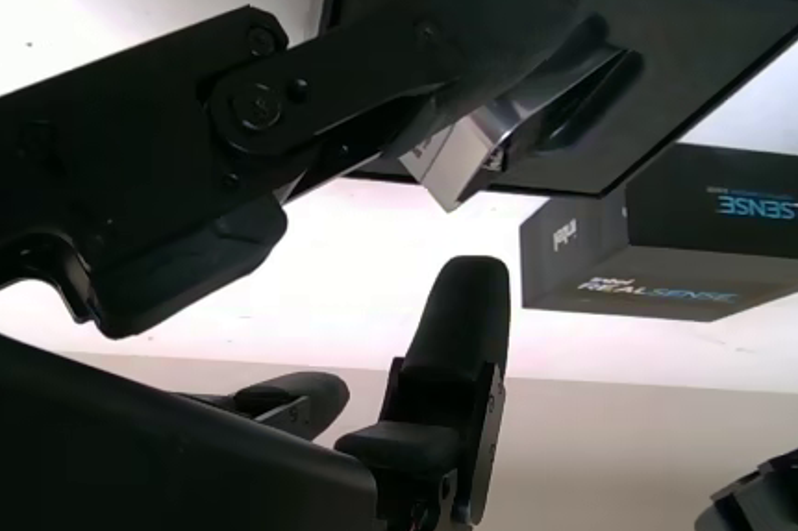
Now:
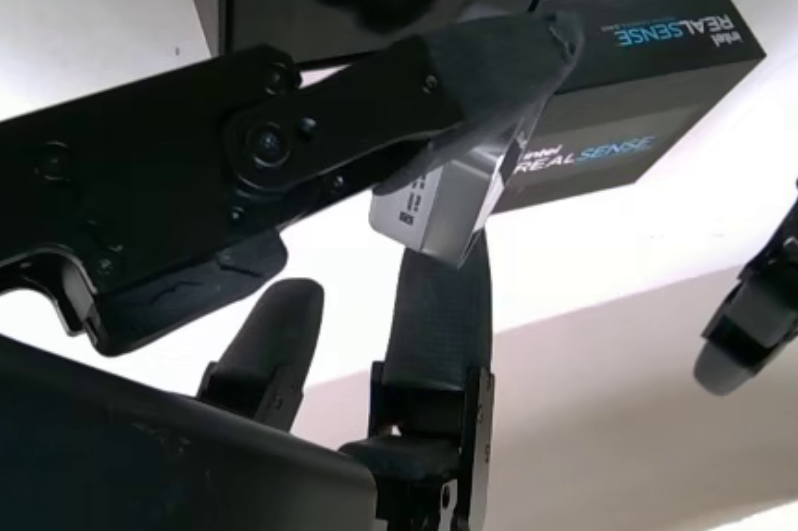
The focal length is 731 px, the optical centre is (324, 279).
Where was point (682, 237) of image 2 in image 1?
[773, 358]
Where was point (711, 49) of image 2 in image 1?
out of view
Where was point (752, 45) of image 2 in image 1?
out of view
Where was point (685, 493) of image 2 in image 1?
out of view
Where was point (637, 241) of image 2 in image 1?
[723, 348]
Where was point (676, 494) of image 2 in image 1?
out of view
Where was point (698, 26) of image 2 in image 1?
out of view
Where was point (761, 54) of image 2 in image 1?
out of view
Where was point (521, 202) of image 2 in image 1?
[584, 309]
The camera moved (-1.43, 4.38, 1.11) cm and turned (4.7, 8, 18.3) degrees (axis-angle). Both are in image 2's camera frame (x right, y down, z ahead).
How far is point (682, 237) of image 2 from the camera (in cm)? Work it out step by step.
In image 1: (773, 358)
Lens distortion: small
Without the rotation = (773, 358) rotated by (-4.7, -8, -18.3) degrees = (657, 290)
Shift in y = 290 - 237 = 53 px
Pixels from centre = 290 - 279 = 11 px
Depth = (focal length · move down - pixels from centre · move ahead) / shift = (731 · 4.38 - 11 · 1.11) / 53 = (3201.78 - 12.21) / 53 = 3189.57 / 53 = 60.2 cm
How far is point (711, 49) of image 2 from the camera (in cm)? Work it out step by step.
In image 1: out of view, so can't triangulate
Estimated depth ≈ 25.9 cm
